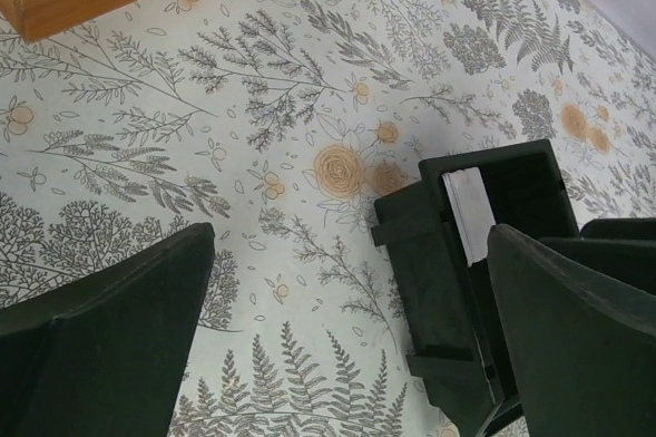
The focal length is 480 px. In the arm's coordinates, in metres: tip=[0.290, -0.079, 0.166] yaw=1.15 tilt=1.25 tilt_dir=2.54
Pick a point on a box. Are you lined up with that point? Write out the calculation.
Box: pixel (46, 2)
Spot straight below the gripper: (224, 284)
Error right in the picture ≈ -0.113 m
Error up in the picture ≈ 0.131 m
Picture right, in the arm's axes = (cos(yaw), sin(yaw)) = (cos(1.15), sin(1.15)) = (0.408, 0.913)
Picture up, in the arm's axes = (-sin(yaw), cos(yaw)) = (-0.913, 0.408)
Move = error right × picture right + error up × picture up = -0.113 × (0.408, 0.913) + 0.131 × (-0.913, 0.408) = (-0.166, -0.050) m
Goal = tip + move = (0.290, -0.079) + (-0.166, -0.050) = (0.124, -0.129) m
Length of the move = √((-0.166)² + (-0.050)²) = 0.173 m
Lined up (within 0.02 m)? 0.173 ≥ 0.02, so no
